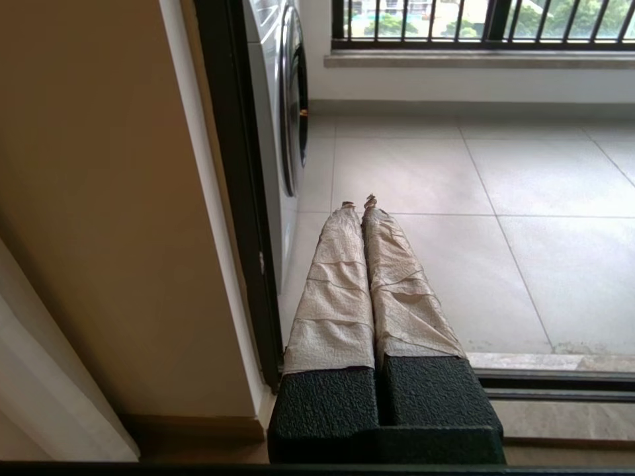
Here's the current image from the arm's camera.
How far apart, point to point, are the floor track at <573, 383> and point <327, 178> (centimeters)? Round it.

132

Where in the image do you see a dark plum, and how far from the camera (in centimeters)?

not in frame

